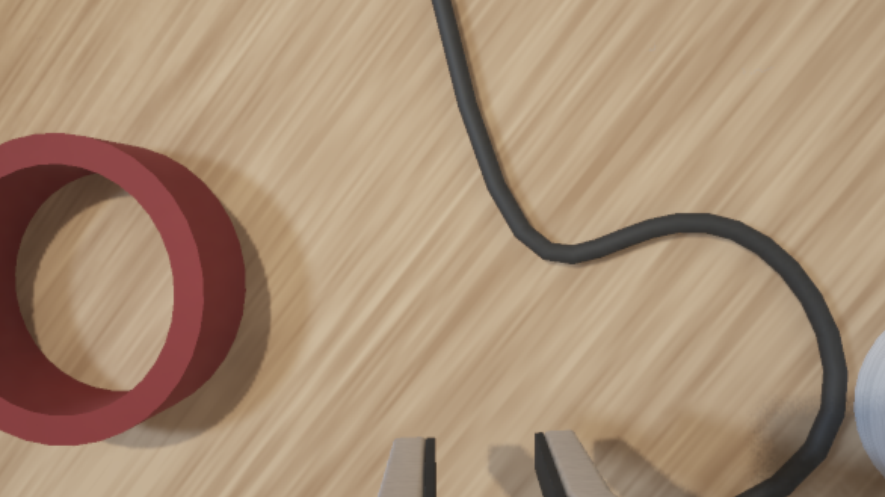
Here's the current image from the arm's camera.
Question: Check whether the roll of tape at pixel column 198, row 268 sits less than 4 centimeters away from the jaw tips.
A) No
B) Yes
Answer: A)

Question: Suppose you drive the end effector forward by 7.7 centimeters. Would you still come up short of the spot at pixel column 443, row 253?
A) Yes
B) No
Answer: B)

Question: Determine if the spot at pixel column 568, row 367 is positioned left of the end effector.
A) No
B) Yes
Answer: A)

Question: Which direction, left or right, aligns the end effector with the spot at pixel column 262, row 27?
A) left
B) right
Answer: A)

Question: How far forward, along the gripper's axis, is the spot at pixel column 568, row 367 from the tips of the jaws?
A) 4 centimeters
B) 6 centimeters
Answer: A)

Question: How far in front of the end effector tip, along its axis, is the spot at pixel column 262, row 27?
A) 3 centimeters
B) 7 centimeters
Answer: B)

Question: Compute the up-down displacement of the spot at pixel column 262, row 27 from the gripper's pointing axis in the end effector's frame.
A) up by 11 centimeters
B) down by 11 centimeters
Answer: A)

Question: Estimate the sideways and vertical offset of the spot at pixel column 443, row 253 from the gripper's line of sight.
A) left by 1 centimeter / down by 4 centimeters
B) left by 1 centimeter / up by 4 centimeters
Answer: B)

